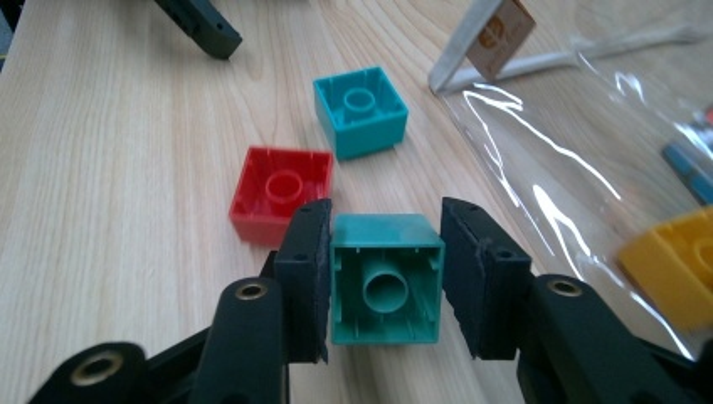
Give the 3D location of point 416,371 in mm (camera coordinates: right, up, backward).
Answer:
(19, -55, -118)

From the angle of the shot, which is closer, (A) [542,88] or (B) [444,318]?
(B) [444,318]

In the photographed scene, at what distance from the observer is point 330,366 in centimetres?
11.8

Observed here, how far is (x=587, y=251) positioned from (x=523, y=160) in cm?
4.7

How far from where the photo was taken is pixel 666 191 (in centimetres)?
15.9

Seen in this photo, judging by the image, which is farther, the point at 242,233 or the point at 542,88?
the point at 542,88

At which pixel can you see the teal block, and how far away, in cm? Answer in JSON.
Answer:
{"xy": [360, 111], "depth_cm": 14.9}

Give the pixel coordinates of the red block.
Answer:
[281, 194]

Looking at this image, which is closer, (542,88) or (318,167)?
(318,167)

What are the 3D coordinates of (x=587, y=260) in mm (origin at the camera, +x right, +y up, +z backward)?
(89, -22, -140)

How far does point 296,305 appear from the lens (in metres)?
0.07

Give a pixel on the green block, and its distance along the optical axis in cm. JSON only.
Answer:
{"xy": [385, 292], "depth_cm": 8.8}

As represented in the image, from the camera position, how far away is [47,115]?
17.3 cm

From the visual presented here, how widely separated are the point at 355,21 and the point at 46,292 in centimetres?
20.6

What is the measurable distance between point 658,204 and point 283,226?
156 mm

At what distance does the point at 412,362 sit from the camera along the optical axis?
0.12 m

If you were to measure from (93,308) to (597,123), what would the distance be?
0.752 ft

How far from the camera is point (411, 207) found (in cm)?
15.1

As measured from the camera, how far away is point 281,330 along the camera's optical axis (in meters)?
0.06

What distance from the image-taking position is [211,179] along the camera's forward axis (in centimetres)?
15.6
